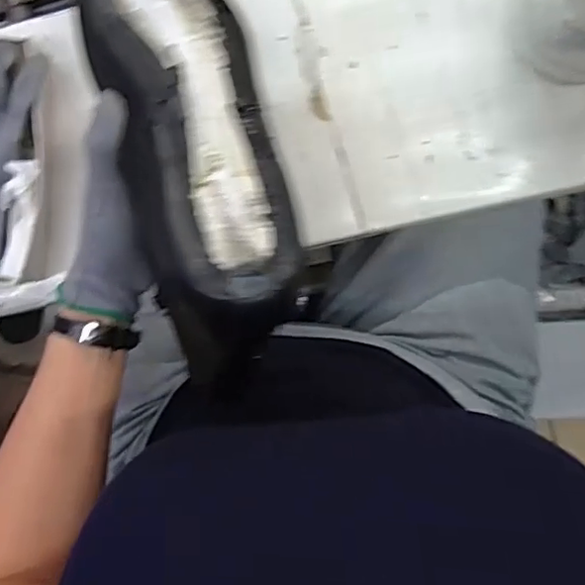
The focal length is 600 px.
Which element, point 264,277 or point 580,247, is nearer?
point 264,277

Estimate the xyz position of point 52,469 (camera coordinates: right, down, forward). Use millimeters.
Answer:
(-144, 103, 349)

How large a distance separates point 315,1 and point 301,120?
0.309ft

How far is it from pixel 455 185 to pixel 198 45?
24.4cm

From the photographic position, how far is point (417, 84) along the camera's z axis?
0.466 m

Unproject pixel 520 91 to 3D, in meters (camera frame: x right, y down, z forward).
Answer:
(0.159, -0.151, 0.466)

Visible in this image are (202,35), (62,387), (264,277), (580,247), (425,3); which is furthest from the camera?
(580,247)

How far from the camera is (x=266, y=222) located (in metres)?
0.276

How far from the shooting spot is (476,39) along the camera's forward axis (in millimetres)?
464

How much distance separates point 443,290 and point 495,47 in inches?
7.69

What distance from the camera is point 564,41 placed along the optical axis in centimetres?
43.1

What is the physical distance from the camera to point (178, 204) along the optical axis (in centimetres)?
27.0

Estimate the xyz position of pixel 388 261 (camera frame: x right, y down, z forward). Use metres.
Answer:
(0.077, -0.033, 0.554)

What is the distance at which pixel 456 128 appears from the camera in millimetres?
469

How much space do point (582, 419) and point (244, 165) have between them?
1.141 metres

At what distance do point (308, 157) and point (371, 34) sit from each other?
0.107 metres

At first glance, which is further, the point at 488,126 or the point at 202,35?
the point at 488,126

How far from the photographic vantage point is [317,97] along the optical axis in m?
0.458

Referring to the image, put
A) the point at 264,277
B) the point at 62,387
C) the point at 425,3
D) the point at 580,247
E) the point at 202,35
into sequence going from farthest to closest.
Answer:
the point at 580,247, the point at 425,3, the point at 62,387, the point at 202,35, the point at 264,277

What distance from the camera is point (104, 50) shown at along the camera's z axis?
308mm

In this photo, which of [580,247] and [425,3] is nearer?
[425,3]

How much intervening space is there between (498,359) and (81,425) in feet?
1.187

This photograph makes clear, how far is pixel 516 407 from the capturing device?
1.872 ft
